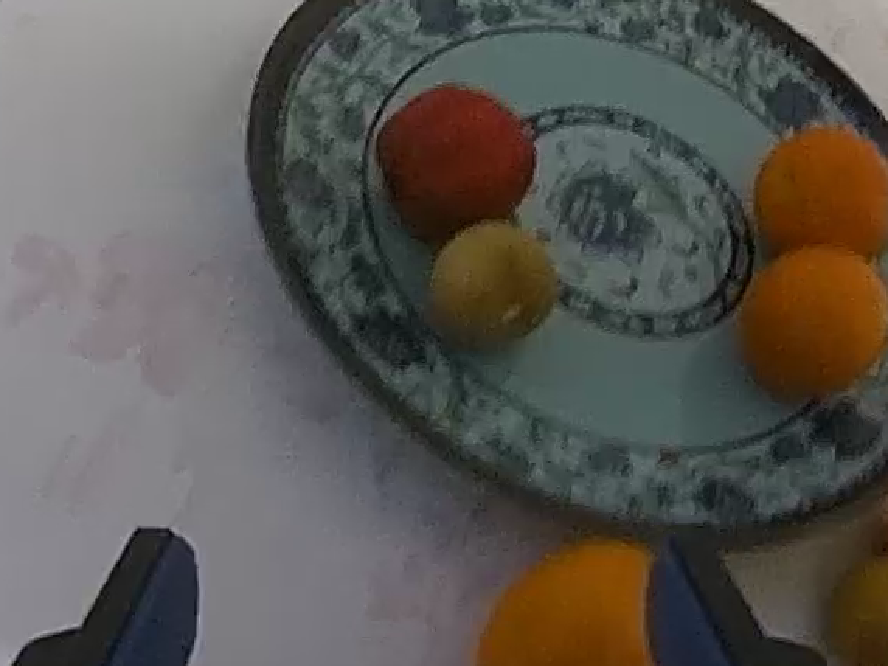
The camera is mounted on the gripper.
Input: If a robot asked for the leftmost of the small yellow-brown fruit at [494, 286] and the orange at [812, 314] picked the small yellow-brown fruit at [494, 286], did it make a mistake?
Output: no
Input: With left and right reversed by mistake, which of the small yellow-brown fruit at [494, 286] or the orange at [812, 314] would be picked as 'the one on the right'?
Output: the small yellow-brown fruit
